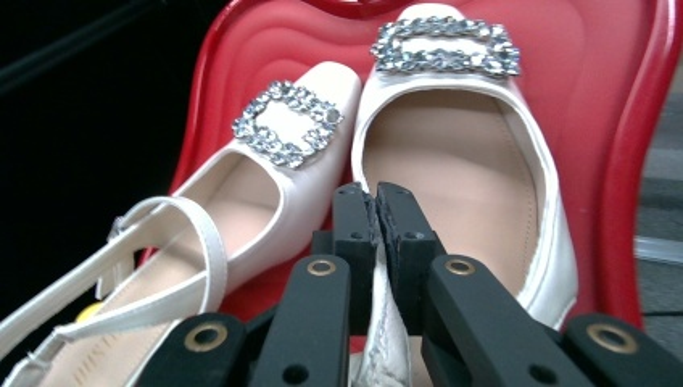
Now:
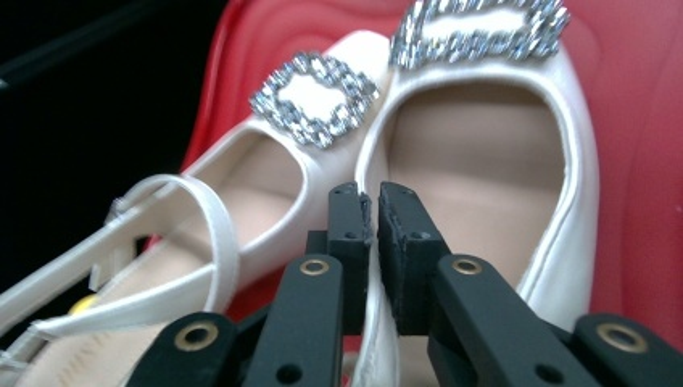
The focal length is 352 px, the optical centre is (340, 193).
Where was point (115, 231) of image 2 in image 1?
[116, 246]
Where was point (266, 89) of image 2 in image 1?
[245, 115]
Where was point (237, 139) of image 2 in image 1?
[221, 160]
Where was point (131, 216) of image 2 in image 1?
[130, 233]
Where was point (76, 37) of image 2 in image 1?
[56, 55]
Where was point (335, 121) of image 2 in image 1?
[305, 144]
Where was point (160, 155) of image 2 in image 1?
[145, 168]
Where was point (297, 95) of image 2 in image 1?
[272, 121]
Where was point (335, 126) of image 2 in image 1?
[305, 148]
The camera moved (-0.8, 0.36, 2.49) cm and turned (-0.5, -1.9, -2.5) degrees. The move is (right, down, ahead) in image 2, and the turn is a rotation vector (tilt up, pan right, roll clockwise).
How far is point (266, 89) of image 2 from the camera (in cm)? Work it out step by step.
Match in image 1: (245, 115)
Lens distortion: small
Without the rotation = (245, 115) rotated by (0.5, 1.9, 2.5) degrees = (261, 109)
Shift in y = 109 - 89 = 20 px
Pixels from centre = 109 - 193 = -84 px
Depth = (focal length * move down - pixels from centre * move ahead) / shift = (352 * 0.36 - (-84) * 2.49) / 20 = (126.72 - (-209.16)) / 20 = 335.88 / 20 = 16.8 cm
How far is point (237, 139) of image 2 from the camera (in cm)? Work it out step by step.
Match in image 1: (221, 160)
Lens distortion: small
Without the rotation = (221, 160) rotated by (0.5, 1.9, 2.5) degrees = (235, 152)
Shift in y = 152 - 139 = 13 px
Pixels from centre = 152 - 193 = -41 px
Depth = (focal length * move down - pixels from centre * move ahead) / shift = (352 * 0.36 - (-41) * 2.49) / 13 = (126.72 - (-102.09)) / 13 = 228.81 / 13 = 17.6 cm
